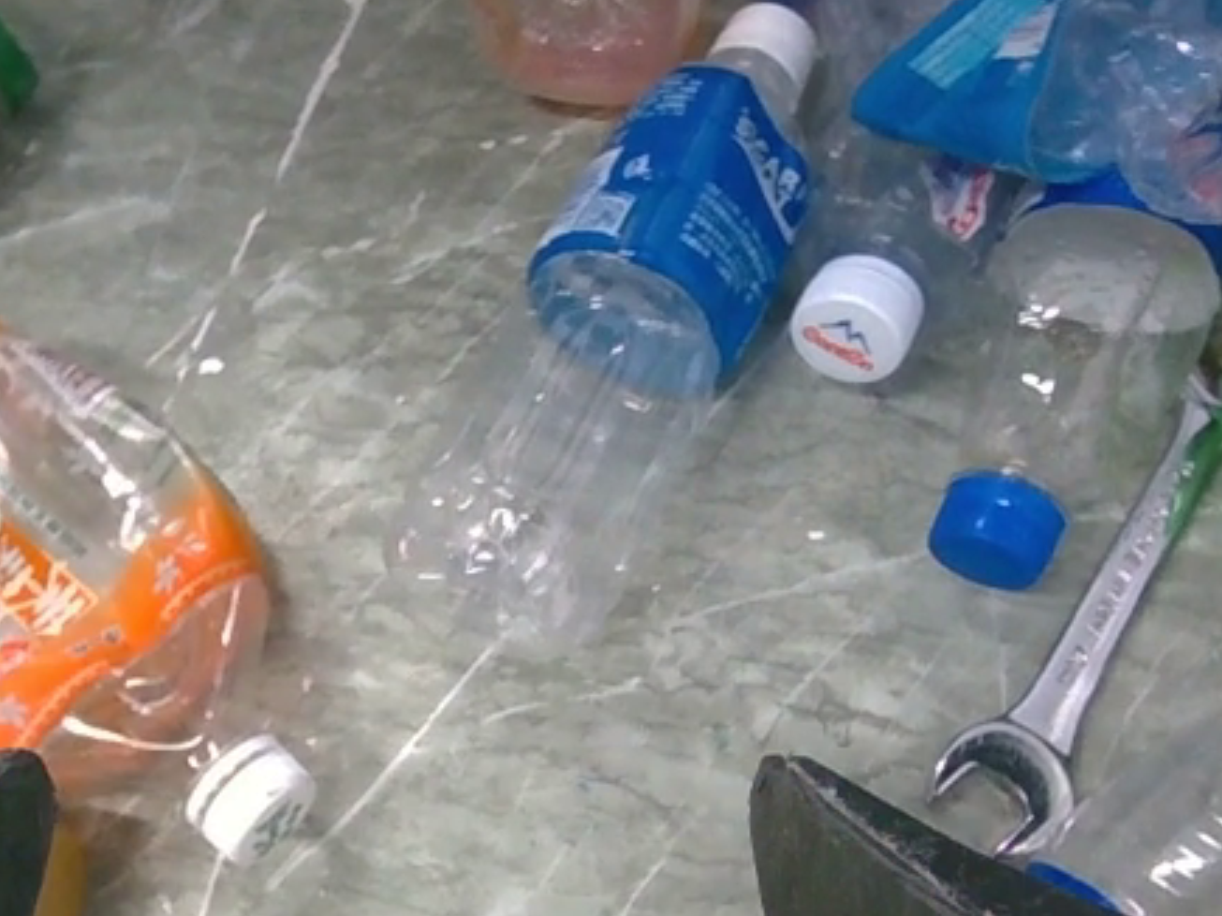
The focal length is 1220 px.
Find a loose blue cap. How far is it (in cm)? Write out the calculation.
Position in the image: (998, 529)
Opposite edges: (940, 508), (1054, 550)
Span in pixels = √((1054 - 940)² + (550 - 508)²) = 121 px
True span ≈ 2.9 cm
Distance from the camera = focal length × true span / span in pixels = 1220 × 2.9 / 121 = 29.2 cm
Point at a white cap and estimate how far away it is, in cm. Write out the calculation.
Position in the image: (251, 799)
Opposite edges: (203, 838), (295, 760)
Span in pixels = √((295 - 203)² + (838 - 760)²) = 121 px
True span ≈ 3.0 cm
Distance from the camera = focal length × true span / span in pixels = 1220 × 3.0 / 121 = 30.2 cm
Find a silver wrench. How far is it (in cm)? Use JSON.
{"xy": [1074, 675], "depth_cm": 32.0}
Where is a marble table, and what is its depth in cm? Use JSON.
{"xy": [442, 914], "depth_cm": 33.3}
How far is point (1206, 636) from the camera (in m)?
0.323
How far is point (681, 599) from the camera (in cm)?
35.1
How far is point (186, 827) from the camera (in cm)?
35.4
